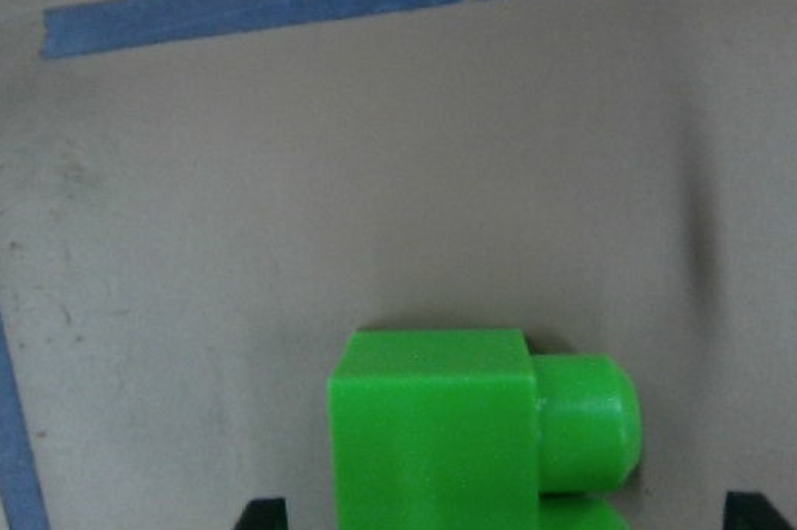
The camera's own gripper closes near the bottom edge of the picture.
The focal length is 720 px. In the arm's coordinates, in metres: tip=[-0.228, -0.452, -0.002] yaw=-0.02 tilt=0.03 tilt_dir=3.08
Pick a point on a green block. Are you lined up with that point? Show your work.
Green block: at (457, 427)
Spot straight below the gripper: (501, 512)
Gap right in the image ≈ -0.009 m
Gap up in the image ≈ 0.030 m
Image right, in the arm's axes = (cos(yaw), sin(yaw)) = (cos(-0.02), sin(-0.02)) = (1.000, -0.020)
Image up, in the arm's axes = (-sin(yaw), cos(yaw)) = (0.020, 1.000)
Move = gap right × image right + gap up × image up = -0.009 × (1.000, -0.020) + 0.030 × (0.020, 1.000) = (-0.008, 0.030) m
New position = tip + move = (-0.228, -0.452) + (-0.008, 0.030) = (-0.236, -0.422) m
Length of the move = √((-0.008)² + 0.030²) = 0.031 m
Lined up (within 0.02 m)? 0.031 ≥ 0.02, so no
